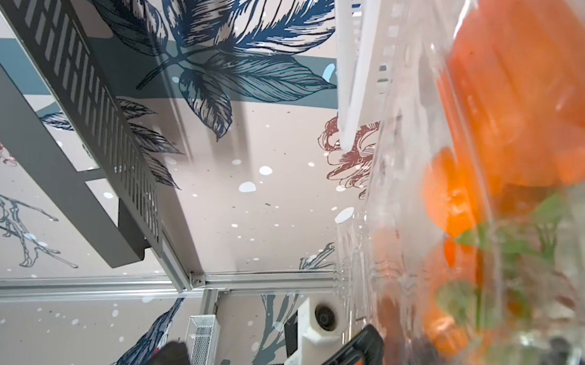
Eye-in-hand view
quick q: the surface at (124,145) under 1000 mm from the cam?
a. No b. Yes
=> b. Yes
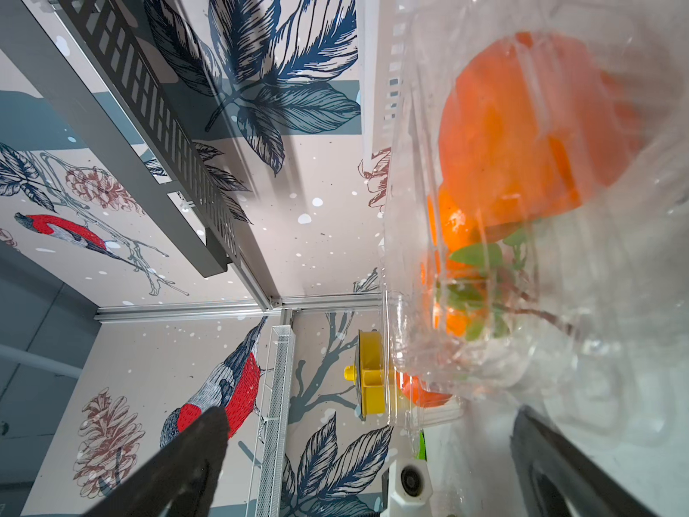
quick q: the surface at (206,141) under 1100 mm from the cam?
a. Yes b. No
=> a. Yes
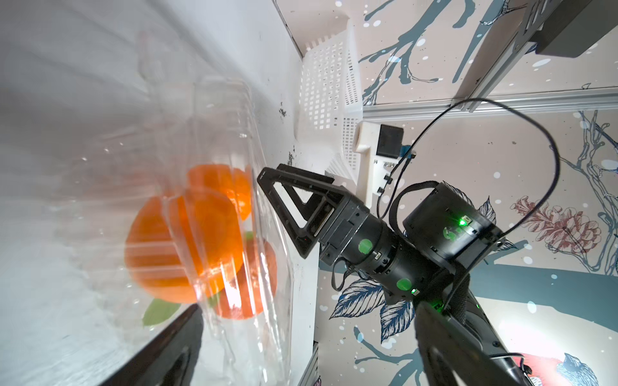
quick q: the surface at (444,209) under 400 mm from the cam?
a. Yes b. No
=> a. Yes
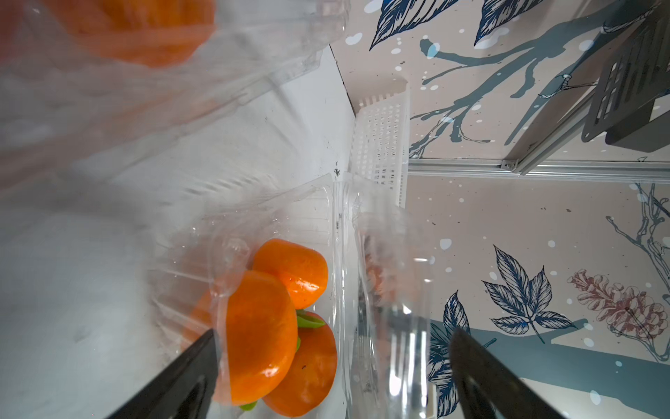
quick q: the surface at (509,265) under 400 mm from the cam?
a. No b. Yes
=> a. No
